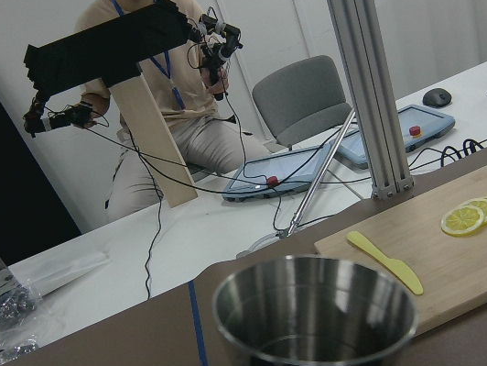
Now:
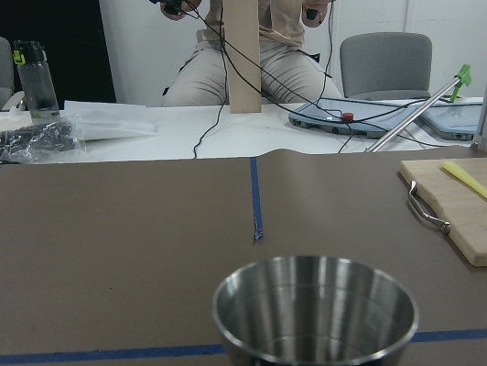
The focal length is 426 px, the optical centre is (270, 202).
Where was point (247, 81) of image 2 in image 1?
[173, 178]
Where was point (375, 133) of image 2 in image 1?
[301, 187]
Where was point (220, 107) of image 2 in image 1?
[159, 205]
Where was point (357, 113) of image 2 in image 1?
[280, 172]
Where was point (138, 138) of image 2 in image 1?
[93, 272]
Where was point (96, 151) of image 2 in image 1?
[58, 303]
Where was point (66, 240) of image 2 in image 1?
out of view
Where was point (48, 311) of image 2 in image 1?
out of view
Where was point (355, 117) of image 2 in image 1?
[279, 178]
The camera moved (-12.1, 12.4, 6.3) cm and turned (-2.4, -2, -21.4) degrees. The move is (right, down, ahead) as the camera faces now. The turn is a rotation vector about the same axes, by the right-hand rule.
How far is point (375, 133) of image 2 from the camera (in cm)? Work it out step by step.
Same point in image 1: (301, 187)
Lens distortion: small
Corrected for the turn = (301, 187) rotated by (2.4, 2, 21.4) degrees = (322, 185)
Disparity in x = 322 - 375 = -53 px
Pixels from centre = 322 - 270 = 52 px
Depth = (focal length × move right - pixels from centre × move ahead) / disparity = (426 × (-12.1) - 52 × 6.3) / (-53) = (-5154.6 - 327.6) / (-53) = -5482.2 / (-53) = 103.4 cm
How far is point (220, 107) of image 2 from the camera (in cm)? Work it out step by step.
Same point in image 1: (159, 205)
Lens distortion: small
Corrected for the turn = (159, 205) rotated by (2.4, 2, 21.4) degrees = (184, 150)
Disparity in y = 150 - 107 = 43 px
Pixels from centre = 150 - 202 = -52 px
Depth = (focal length × move down - pixels from centre × move ahead) / disparity = (426 × 12.4 - (-52) × 6.3) / 43 = (5282.4 - (-327.6)) / 43 = 5610 / 43 = 130.5 cm
